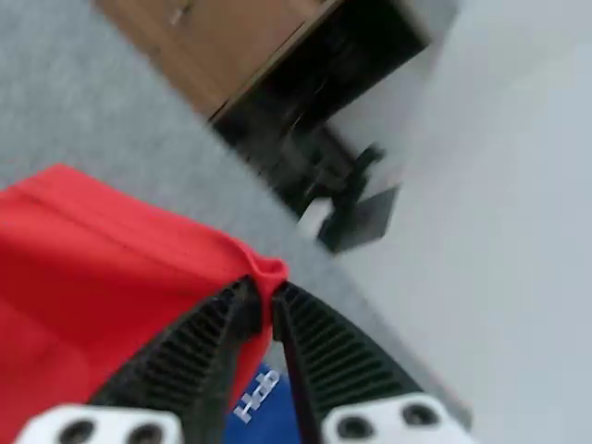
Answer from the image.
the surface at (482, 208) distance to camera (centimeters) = 89.1
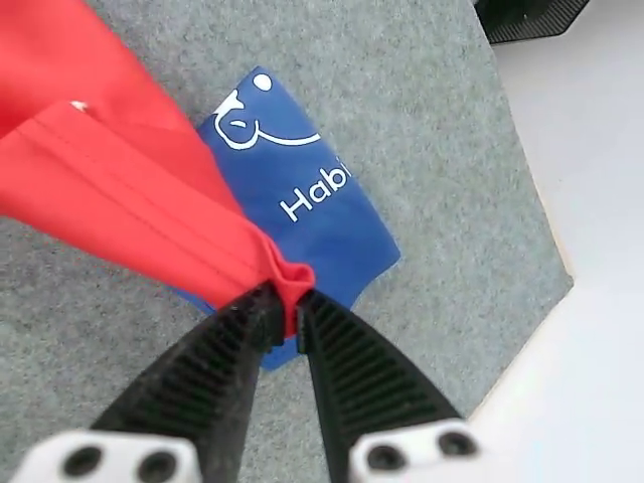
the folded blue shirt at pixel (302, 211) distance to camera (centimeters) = 31.4
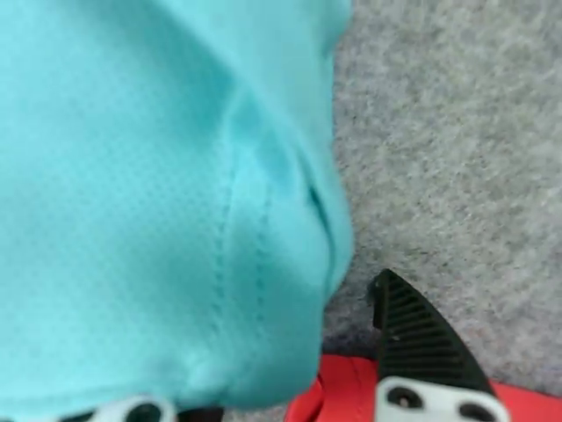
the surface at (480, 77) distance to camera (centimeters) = 10.2
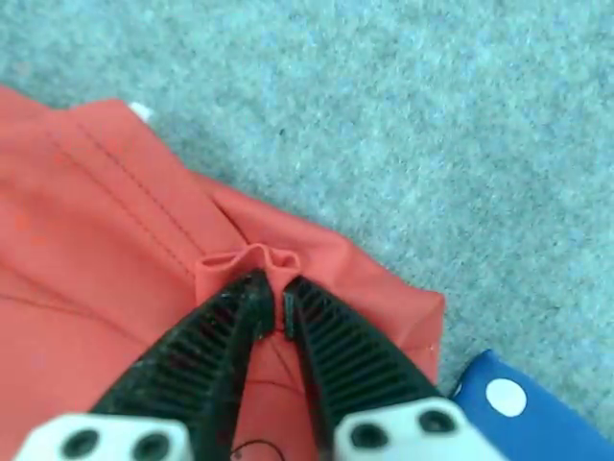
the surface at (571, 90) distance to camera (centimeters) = 14.2
